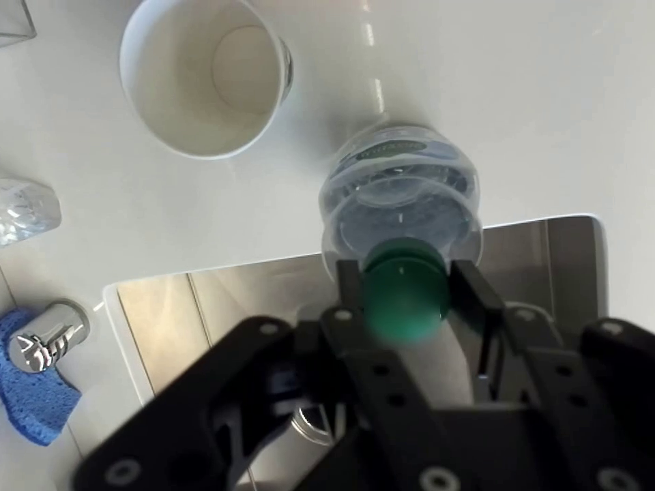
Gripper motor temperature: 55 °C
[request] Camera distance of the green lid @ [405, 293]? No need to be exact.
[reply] around 0.17 m
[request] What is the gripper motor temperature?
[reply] The gripper motor temperature is 55 °C.
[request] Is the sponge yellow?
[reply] No, it's blue.
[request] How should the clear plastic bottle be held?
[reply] Gently, so it isn't crushed.
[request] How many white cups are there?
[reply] One.
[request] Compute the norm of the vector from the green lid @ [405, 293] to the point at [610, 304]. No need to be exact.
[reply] around 0.29 m
